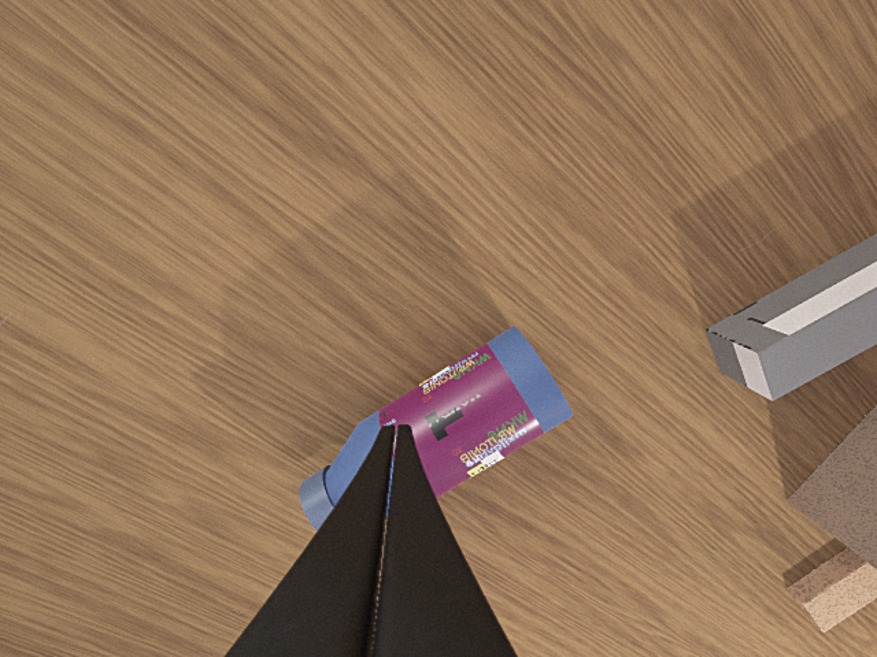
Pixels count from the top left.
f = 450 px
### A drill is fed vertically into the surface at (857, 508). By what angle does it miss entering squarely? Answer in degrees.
90

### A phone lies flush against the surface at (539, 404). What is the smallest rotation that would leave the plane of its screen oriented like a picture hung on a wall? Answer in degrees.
88

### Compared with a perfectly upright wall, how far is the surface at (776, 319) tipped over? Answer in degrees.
0

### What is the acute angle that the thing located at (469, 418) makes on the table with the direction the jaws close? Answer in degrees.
31

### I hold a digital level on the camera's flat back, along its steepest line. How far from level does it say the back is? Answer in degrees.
19

